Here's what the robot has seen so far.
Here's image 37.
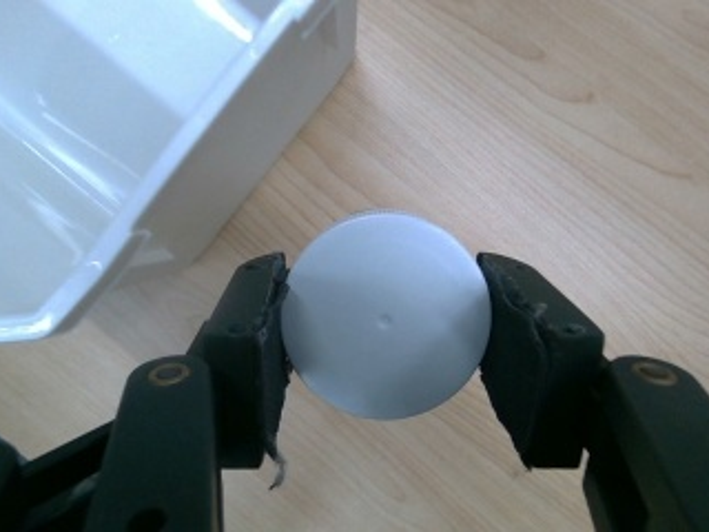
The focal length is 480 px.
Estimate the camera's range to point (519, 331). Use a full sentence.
The range from the camera to point (519, 331) is 8.1 centimeters.

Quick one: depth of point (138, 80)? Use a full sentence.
Point (138, 80) has a depth from the camera of 25.1 centimeters.

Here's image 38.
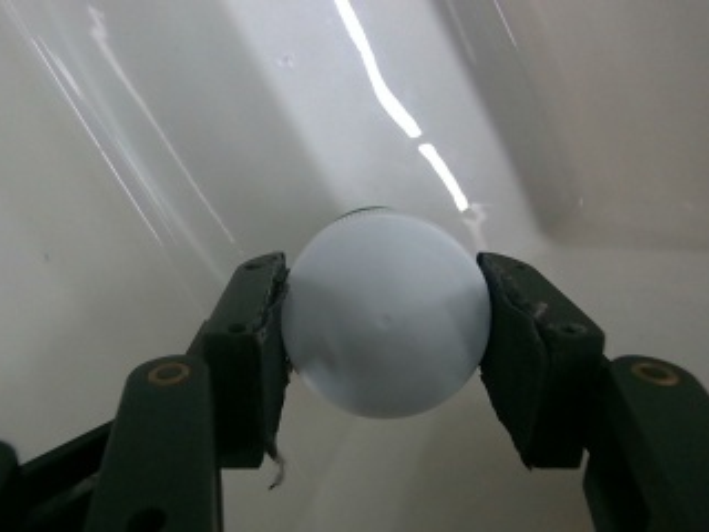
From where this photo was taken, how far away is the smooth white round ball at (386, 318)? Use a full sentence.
In camera coordinates, the smooth white round ball at (386, 318) has a depth of 9.2 centimeters.

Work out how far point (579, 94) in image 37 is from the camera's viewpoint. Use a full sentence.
The depth at point (579, 94) in image 37 is 24.7 centimeters.

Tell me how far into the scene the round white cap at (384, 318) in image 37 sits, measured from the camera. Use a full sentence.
From the lens, the round white cap at (384, 318) in image 37 is about 9.2 centimeters away.

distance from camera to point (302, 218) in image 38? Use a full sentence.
Looking through the camera, point (302, 218) in image 38 is about 18.1 centimeters away.

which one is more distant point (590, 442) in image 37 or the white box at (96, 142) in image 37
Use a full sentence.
When point (590, 442) in image 37 and the white box at (96, 142) in image 37 are compared by camera distance, the farther is the white box at (96, 142) in image 37.

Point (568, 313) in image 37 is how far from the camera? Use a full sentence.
From where the picture was taken, point (568, 313) in image 37 is about 8.0 centimeters away.

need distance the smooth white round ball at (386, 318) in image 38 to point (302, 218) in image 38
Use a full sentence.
From the smooth white round ball at (386, 318) in image 38 to point (302, 218) in image 38 it is 9.7 centimeters.

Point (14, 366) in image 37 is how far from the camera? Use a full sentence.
The camera is separated from point (14, 366) in image 37 by 26.5 centimeters.

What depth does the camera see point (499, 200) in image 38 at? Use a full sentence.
In camera coordinates, point (499, 200) in image 38 has a depth of 18.4 centimeters.

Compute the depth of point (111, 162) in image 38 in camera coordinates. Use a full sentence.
Point (111, 162) in image 38 has a depth from the camera of 17.3 centimeters.

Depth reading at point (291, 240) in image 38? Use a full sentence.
Point (291, 240) in image 38 sits 18.2 centimeters from the camera.

